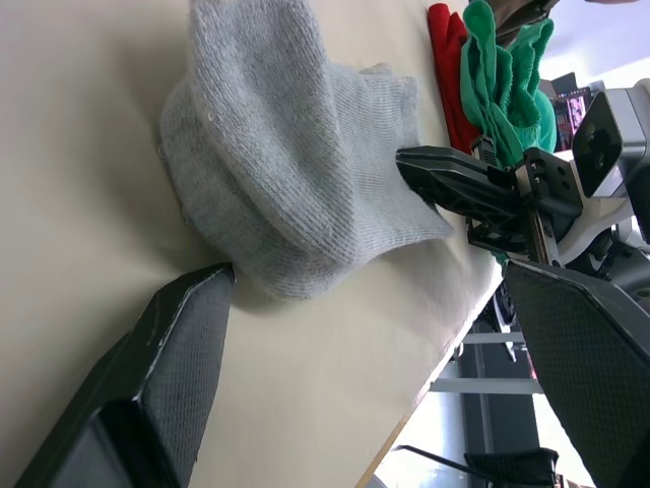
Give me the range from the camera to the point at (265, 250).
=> 3.6 in
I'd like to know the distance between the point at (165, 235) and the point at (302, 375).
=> 2.3 in
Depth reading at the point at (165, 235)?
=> 3.5 in
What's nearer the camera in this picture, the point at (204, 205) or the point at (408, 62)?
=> the point at (204, 205)
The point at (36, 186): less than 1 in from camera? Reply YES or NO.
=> NO
